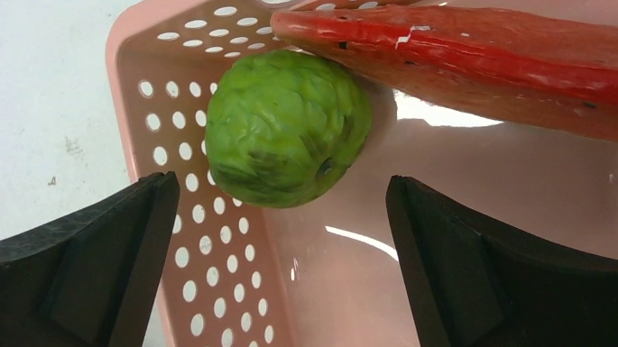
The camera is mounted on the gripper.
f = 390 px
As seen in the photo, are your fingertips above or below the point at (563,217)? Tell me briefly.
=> The fingertips appear above the point at (563,217) in the photo.
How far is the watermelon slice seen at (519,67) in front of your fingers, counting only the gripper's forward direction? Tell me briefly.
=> Looks like 0.3 inches.
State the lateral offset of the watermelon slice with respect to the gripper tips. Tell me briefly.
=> Looks like 2.9 inches right.
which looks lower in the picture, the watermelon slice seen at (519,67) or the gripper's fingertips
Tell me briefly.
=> In the picture, the gripper's fingertips appear lower than the watermelon slice seen at (519,67).
